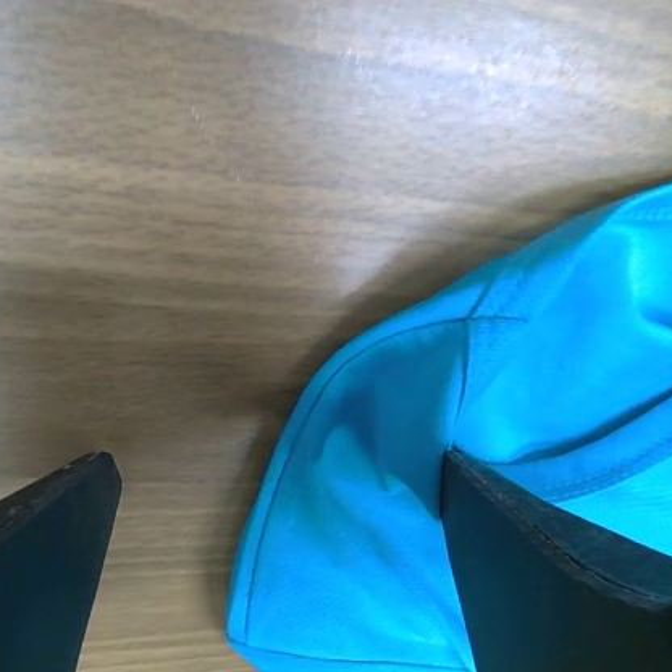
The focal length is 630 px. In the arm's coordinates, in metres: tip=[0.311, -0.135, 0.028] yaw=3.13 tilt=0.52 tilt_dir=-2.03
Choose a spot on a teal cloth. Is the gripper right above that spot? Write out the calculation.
Teal cloth: at (622, 364)
Where the gripper would land: (264, 436)
Error right in the image ≈ 0.097 m
Error up in the image ≈ 0.014 m
Image right, in the arm's axes = (cos(yaw), sin(yaw)) = (cos(3.13), sin(3.13)) = (-1.000, 0.012)
Image up, in the arm's axes = (-sin(yaw), cos(yaw)) = (-0.012, -1.000)
Move = error right × image right + error up × image up = 0.097 × (-1.000, 0.012) + 0.014 × (-0.012, -1.000) = (-0.097, -0.013) m
Goal = tip + move = (0.311, -0.135) + (-0.097, -0.013) = (0.214, -0.148) m
Distance to move = √((-0.097)² + (-0.013)²) = 0.098 m
Lined up (within 0.02 m)? 0.098 ≥ 0.02, so no
